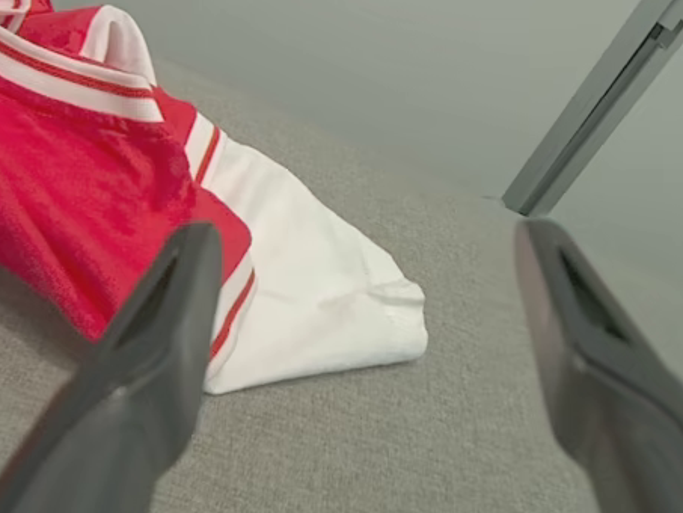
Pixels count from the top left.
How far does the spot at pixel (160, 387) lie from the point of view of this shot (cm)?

8.6 centimetres from the camera.

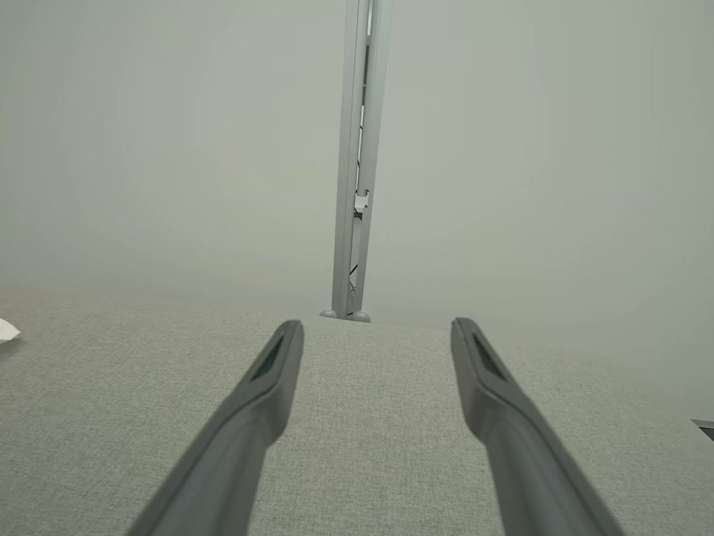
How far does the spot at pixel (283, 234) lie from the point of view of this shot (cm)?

76.5 centimetres from the camera.

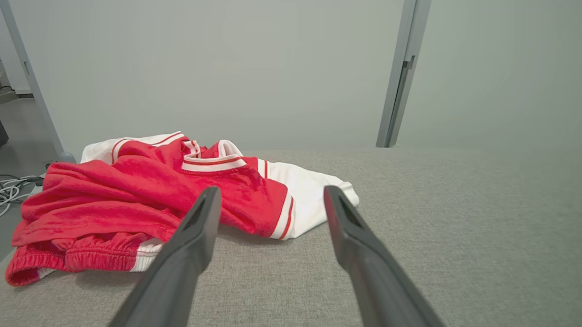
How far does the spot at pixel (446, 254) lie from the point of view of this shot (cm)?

25.0 centimetres from the camera.

